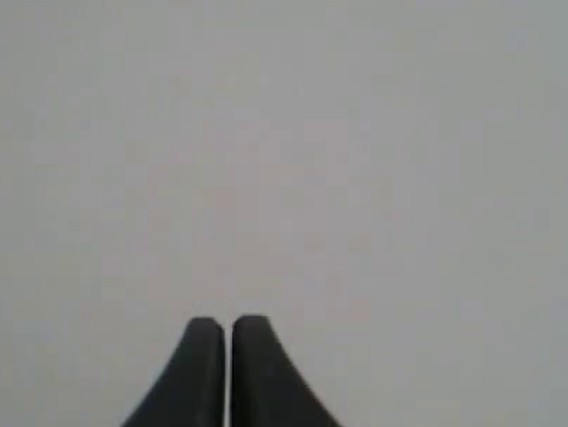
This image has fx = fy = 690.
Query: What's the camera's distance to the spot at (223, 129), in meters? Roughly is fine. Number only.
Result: 0.33
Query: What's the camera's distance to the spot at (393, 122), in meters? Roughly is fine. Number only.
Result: 0.35
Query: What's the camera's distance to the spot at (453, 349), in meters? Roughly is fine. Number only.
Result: 0.34
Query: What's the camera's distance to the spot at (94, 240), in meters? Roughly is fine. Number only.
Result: 0.32
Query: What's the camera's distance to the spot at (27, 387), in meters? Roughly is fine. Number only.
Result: 0.31
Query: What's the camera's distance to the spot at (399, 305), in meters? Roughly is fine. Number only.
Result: 0.34
